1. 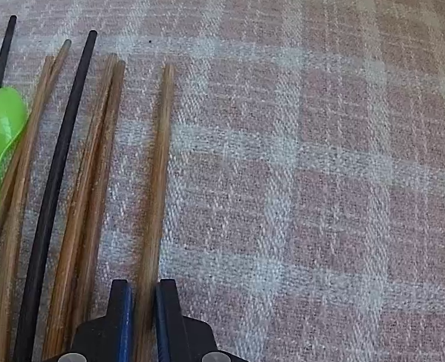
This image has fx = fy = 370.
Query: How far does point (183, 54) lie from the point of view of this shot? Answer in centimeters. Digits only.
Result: 15.4
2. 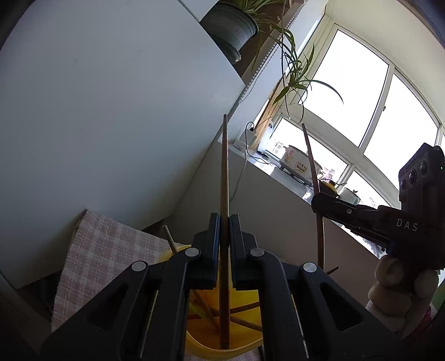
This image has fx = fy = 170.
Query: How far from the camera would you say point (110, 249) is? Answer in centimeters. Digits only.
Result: 22.9
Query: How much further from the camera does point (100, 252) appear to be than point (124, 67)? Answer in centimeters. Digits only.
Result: 6.1
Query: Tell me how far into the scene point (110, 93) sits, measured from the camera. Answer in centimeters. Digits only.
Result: 15.6
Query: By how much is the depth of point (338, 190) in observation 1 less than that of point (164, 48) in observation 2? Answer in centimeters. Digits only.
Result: 4.7
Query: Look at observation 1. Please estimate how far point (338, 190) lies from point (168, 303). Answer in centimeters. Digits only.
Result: 7.3
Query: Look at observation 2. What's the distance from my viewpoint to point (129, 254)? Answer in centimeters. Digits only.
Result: 24.7
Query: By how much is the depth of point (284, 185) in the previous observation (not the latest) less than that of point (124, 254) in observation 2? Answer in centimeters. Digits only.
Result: 10.8
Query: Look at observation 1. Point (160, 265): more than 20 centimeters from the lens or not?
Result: no
